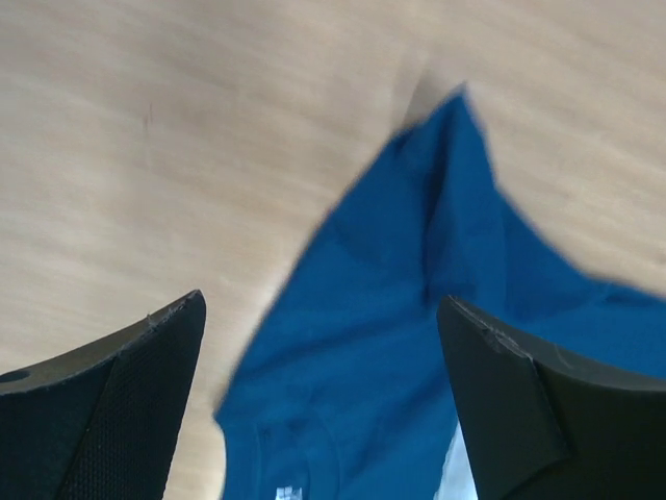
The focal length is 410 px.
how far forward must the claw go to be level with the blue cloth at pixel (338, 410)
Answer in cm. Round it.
2 cm.
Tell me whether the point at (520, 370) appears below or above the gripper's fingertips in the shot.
Below.
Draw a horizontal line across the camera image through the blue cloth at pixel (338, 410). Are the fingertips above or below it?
Above.
